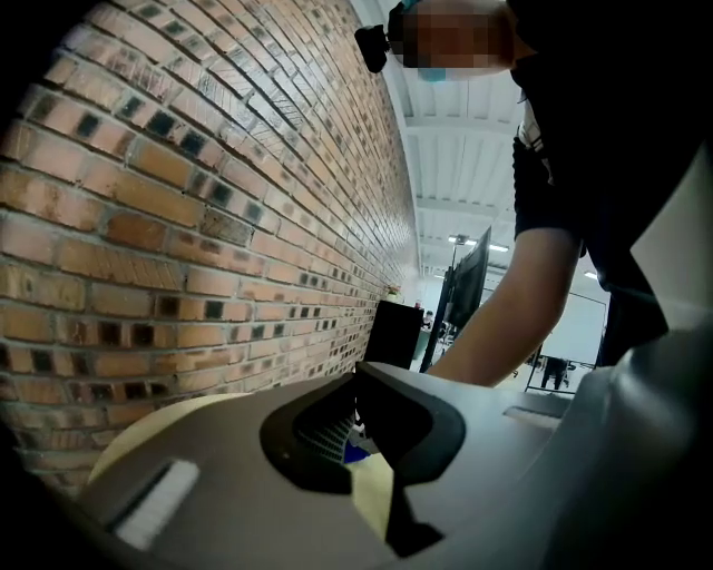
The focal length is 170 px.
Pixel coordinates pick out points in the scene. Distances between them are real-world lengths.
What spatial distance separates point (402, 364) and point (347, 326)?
878mm

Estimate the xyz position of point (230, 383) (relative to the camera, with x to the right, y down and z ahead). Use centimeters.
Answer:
(-34.7, 27.9, 35.3)

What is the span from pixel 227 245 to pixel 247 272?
84 mm

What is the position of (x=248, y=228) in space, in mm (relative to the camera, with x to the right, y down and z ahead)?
(-255, -126, 348)

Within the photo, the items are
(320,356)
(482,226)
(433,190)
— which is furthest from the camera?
(482,226)

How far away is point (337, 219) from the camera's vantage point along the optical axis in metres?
0.668

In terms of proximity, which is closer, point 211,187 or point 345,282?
point 211,187

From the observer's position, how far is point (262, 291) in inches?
16.61

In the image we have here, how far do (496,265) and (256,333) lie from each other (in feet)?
21.686

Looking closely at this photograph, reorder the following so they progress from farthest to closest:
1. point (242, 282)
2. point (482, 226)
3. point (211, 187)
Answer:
point (482, 226), point (242, 282), point (211, 187)

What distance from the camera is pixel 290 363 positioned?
582 mm

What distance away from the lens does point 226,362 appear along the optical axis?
34.4 cm

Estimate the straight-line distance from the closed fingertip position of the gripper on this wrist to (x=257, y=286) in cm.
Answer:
40.2

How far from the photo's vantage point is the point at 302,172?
1.448 feet

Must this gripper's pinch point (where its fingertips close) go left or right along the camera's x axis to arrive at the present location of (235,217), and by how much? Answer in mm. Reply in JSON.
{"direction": "left", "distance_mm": 274}

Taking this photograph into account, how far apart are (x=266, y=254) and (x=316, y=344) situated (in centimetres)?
49.2

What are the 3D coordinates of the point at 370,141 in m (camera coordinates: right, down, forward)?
(0.072, -0.756, 0.751)

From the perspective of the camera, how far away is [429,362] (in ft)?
4.929

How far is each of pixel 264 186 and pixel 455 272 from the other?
178.9 cm

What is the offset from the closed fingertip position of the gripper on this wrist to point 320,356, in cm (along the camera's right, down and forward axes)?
(-19.1, 32.1, 67.6)

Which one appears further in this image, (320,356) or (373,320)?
(373,320)

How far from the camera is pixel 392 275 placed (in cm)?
188.9

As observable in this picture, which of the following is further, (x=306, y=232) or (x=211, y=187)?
(x=306, y=232)

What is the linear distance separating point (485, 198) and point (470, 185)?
46.0 centimetres

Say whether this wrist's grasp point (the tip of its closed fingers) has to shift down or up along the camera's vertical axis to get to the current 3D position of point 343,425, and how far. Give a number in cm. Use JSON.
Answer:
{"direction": "down", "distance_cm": 3.9}

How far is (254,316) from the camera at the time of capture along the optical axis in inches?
16.24

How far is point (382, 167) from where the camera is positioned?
971 millimetres
